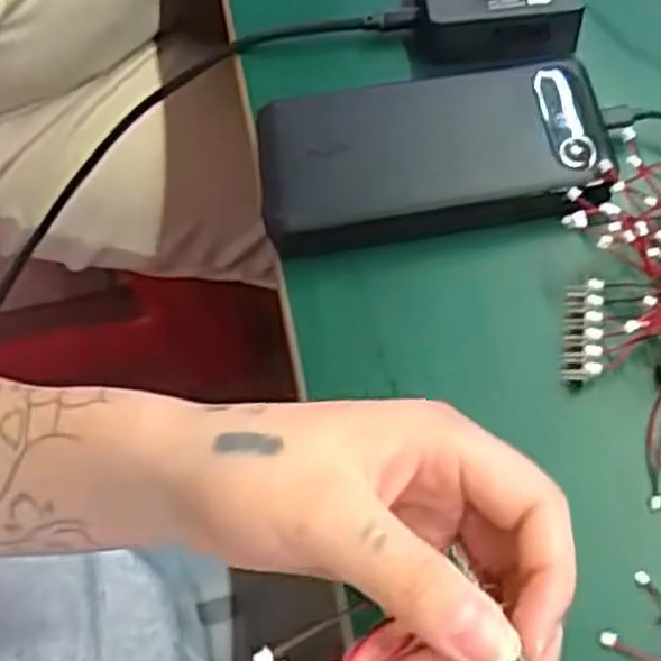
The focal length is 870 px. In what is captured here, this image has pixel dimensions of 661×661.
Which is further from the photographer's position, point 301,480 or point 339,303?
point 339,303

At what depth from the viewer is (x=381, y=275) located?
1.313ft

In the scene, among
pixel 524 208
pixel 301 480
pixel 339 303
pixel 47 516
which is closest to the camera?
pixel 301 480

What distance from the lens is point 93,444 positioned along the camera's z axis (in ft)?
0.991

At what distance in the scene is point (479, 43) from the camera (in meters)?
0.411

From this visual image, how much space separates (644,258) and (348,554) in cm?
17.9

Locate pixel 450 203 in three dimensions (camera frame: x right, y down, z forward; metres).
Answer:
(0.053, -0.055, 0.366)

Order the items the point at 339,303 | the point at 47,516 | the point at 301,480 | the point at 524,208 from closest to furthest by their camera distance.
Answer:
the point at 301,480
the point at 47,516
the point at 524,208
the point at 339,303

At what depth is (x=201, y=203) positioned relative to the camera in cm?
64.1

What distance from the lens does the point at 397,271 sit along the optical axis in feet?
1.304

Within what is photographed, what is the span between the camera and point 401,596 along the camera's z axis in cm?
23.7

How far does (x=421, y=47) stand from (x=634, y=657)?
0.941 feet

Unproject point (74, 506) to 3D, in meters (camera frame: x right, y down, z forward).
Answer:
(-0.083, 0.057, 0.318)

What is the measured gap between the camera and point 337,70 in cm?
45.3

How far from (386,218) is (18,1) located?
1.016ft

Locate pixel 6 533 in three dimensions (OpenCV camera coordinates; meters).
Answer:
(-0.109, 0.067, 0.334)

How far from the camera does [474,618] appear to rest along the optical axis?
0.233 m

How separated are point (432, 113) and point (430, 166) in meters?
0.028

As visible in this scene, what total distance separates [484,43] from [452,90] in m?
0.045

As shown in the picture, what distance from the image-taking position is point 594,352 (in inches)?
13.58

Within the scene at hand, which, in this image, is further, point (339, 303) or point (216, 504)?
point (339, 303)

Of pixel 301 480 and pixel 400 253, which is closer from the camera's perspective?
pixel 301 480

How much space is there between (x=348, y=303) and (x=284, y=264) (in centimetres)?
3.6
